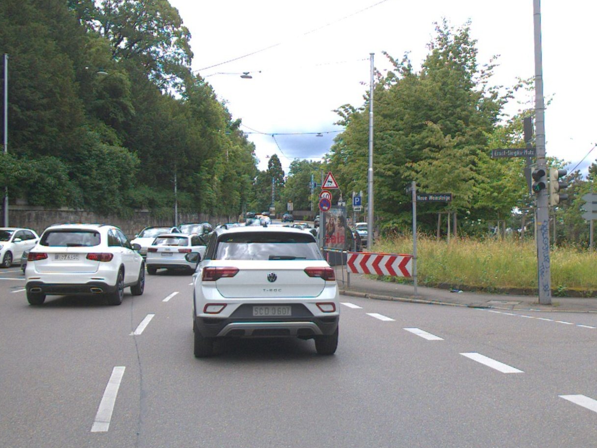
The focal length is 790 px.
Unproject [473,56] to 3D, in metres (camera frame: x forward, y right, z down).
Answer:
(39.69, 8.90, -8.13)

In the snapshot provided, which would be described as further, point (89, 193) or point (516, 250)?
point (89, 193)

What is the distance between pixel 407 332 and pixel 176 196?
51.2 meters

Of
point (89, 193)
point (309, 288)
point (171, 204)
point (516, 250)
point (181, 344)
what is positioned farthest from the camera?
point (171, 204)

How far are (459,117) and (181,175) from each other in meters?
30.1

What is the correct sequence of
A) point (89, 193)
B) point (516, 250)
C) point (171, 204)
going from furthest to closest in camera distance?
point (171, 204)
point (89, 193)
point (516, 250)

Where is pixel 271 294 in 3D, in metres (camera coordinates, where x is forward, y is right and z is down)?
(8.78, -0.29, 0.74)

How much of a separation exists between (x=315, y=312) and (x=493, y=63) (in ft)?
112

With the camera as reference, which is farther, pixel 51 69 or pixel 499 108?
pixel 51 69

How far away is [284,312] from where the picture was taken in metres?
8.80

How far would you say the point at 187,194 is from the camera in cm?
6546

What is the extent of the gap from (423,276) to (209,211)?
54782 millimetres

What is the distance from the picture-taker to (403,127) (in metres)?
38.7

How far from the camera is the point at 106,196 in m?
47.4

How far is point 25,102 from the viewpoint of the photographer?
3878 centimetres

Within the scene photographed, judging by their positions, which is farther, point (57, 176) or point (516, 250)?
point (57, 176)

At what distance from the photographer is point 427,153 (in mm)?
36928

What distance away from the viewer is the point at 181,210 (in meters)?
64.6

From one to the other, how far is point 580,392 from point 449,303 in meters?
11.3

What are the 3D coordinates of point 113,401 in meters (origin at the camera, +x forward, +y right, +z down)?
(7.15, -1.64, 1.50)

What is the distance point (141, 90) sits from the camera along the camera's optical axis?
190 ft

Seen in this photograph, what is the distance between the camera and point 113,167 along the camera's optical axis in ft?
156

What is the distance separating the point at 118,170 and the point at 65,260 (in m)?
33.4
